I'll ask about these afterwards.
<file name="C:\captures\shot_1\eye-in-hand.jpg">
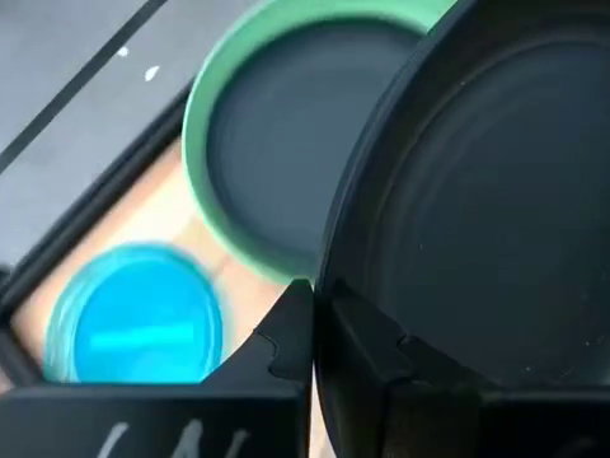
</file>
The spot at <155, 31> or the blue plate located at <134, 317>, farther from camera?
the spot at <155, 31>
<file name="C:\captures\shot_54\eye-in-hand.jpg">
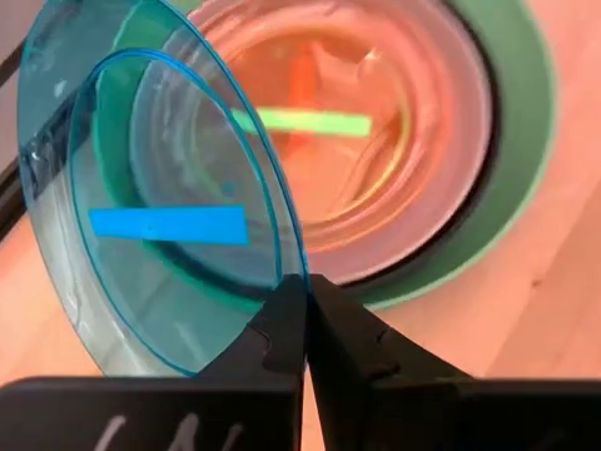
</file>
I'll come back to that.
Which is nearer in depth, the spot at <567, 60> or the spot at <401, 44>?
the spot at <401, 44>
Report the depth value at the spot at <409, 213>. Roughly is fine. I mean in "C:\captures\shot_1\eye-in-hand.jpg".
122 millimeters
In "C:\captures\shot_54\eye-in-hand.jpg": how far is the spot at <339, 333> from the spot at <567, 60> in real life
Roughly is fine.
307 millimeters
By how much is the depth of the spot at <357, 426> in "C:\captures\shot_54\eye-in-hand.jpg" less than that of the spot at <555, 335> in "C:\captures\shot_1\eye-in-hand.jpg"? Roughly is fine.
78 millimeters
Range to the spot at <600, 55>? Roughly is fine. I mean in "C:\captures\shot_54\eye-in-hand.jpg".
289 millimeters
